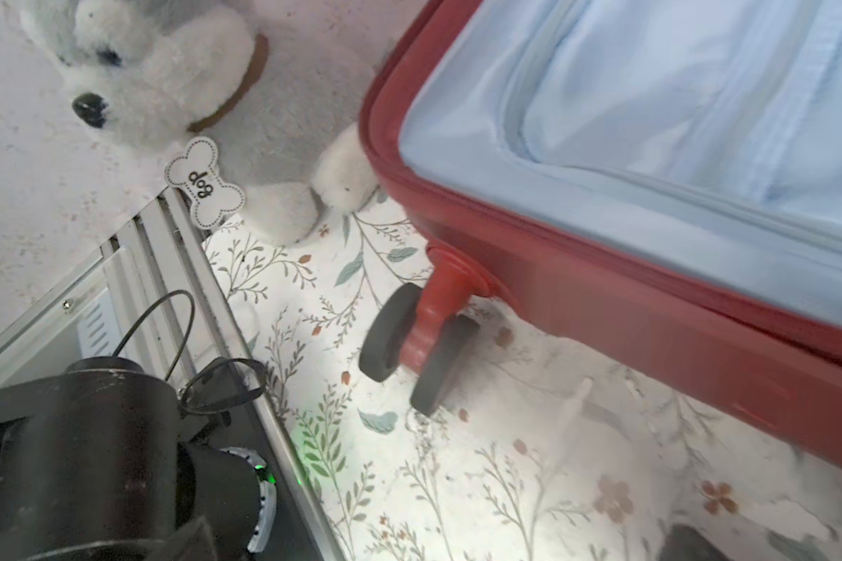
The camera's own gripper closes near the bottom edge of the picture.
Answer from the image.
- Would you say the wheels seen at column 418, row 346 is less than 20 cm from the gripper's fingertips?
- Yes
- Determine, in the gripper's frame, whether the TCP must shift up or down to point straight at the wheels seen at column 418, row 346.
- Down
